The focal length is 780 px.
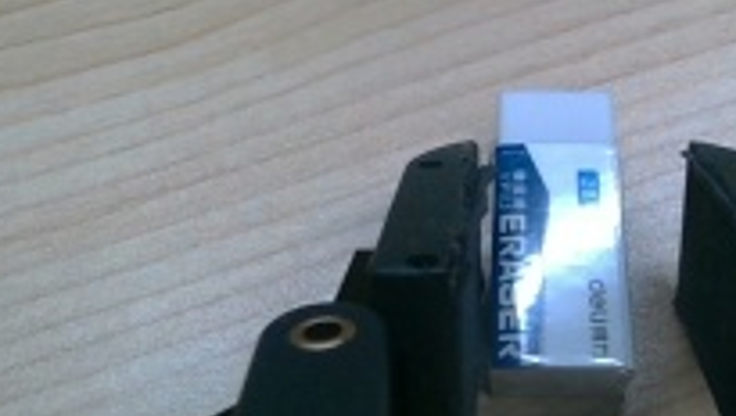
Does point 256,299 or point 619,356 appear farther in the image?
point 256,299

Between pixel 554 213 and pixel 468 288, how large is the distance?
0.055ft

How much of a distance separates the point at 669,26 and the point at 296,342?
0.093m

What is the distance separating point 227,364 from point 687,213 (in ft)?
0.213

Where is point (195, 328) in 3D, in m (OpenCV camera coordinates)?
(-0.023, 0.017, 0.116)

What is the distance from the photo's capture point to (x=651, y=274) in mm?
99

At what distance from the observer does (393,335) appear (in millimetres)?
74

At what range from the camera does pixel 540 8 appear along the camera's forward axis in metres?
0.135

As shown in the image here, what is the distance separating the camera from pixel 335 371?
6.6 cm

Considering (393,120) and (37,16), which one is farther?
(37,16)

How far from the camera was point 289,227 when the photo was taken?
12.1cm

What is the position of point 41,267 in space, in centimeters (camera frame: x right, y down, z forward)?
(-4.7, 0.8, 12.5)

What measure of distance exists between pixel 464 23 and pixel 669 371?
2.73 inches

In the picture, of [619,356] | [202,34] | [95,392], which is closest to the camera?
[619,356]

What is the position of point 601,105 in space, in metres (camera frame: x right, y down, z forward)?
(0.030, -0.013, 0.097)

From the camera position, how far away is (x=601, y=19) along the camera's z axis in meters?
0.132

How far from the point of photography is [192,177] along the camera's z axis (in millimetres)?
128

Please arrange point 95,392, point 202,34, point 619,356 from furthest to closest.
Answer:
point 202,34 > point 95,392 > point 619,356

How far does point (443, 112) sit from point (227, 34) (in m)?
0.042

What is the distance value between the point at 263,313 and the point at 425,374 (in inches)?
1.79

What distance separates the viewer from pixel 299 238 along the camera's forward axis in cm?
12.0

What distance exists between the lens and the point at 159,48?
14.3cm

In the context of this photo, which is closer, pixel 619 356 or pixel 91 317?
pixel 619 356
